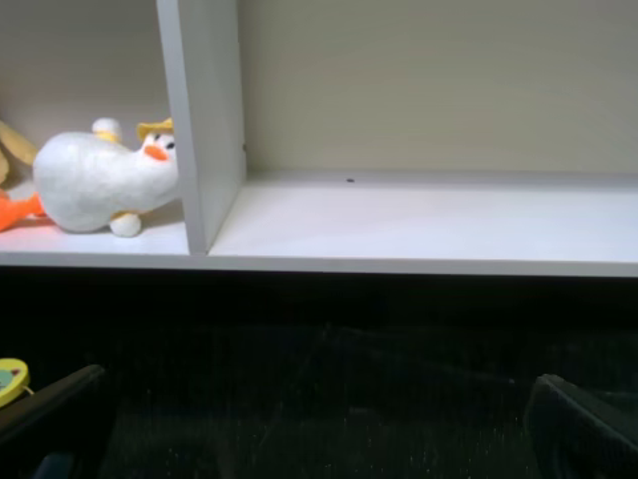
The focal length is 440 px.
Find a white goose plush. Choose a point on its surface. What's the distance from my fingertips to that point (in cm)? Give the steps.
Where the fingertips would meet: at (322, 377), depth ≈ 9.9 cm
White goose plush: at (103, 184), depth ≈ 31.9 cm
Forward = object depth − fingertip depth = 31.9 − 9.9 = 22.0 cm
Right of the fingertips ≈ -16.0 cm
Down from the fingertips ≈ -7.4 cm
Distance = √(forward² + right² + down²) = √(22.0² + (-16.0)² + (-7.4)²) = 28.2 cm
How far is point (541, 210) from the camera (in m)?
0.392
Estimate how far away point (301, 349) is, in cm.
36.1
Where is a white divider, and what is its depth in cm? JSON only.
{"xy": [197, 20], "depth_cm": 29.6}
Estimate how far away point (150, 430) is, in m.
0.289
